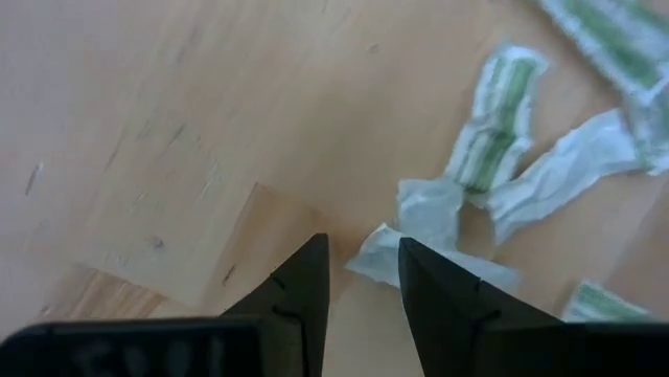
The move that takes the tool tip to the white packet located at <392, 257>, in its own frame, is 0.008 m right, 0.005 m down and 0.004 m forward.
